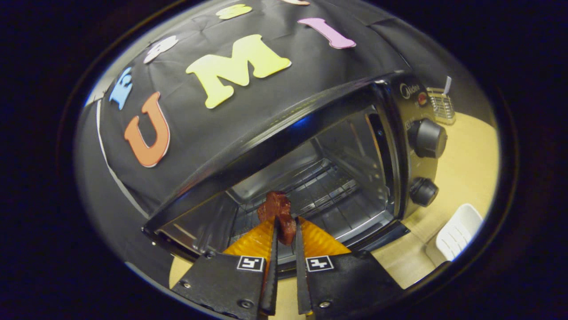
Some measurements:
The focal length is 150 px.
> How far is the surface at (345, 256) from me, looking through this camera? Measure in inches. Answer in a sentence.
The surface at (345, 256) appears at a camera distance of 2.4 in.
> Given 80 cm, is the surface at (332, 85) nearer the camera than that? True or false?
True
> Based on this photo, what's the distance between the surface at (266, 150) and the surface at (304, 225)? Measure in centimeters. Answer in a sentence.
Taking depth into account, the surface at (266, 150) and the surface at (304, 225) are 8.5 cm apart.
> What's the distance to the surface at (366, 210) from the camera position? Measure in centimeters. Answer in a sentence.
The range from the camera to the surface at (366, 210) is 16.2 cm.
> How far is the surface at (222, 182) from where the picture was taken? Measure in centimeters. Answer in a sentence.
From the viewpoint of this photo, the surface at (222, 182) is 9.3 cm away.
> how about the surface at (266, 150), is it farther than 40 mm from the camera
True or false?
True
